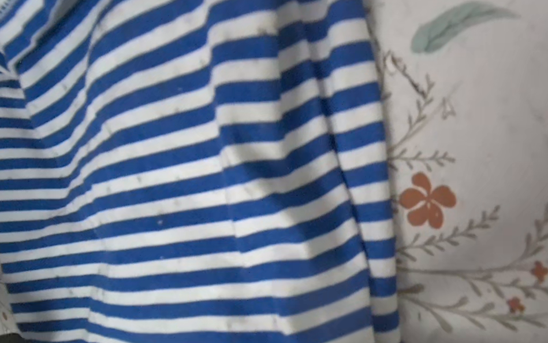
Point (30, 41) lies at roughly 18cm from the camera.
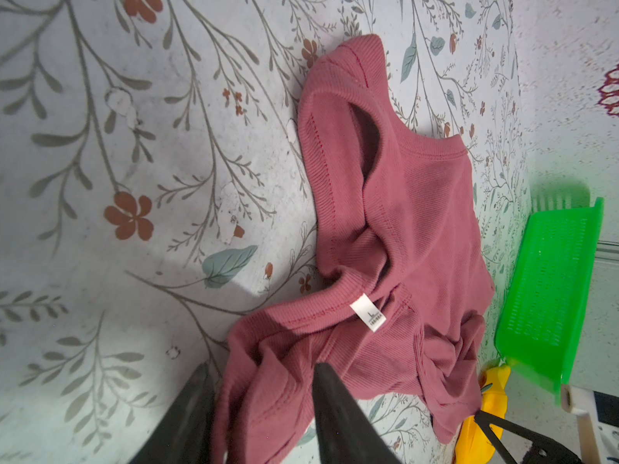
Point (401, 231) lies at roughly 20cm from the camera.
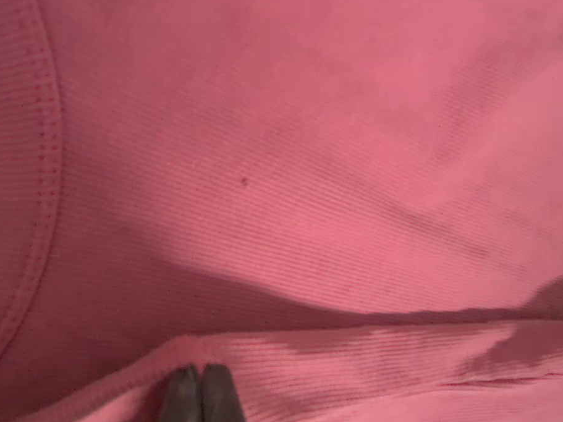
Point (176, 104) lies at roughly 10cm from the camera.
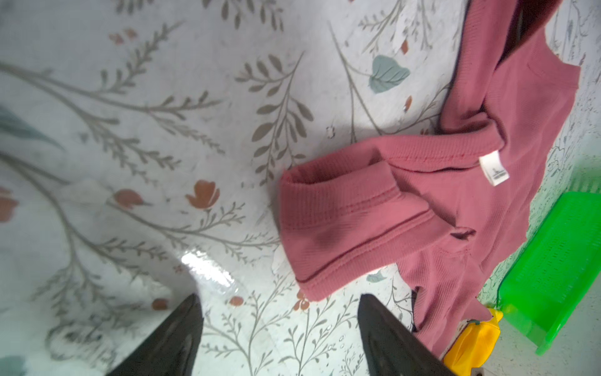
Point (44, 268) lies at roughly 7cm from the camera.
